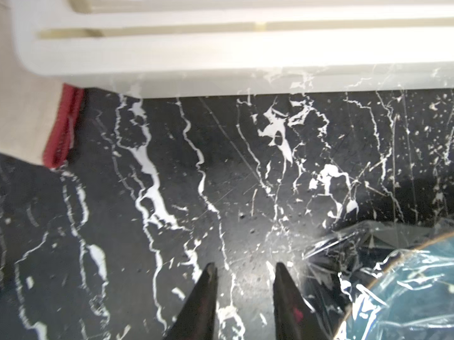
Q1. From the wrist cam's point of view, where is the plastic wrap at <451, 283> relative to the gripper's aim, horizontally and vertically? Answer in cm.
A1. Jog 13.4 centimetres to the right and 4.4 centimetres down.

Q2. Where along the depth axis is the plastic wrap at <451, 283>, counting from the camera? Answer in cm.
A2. Around 13.8 centimetres.

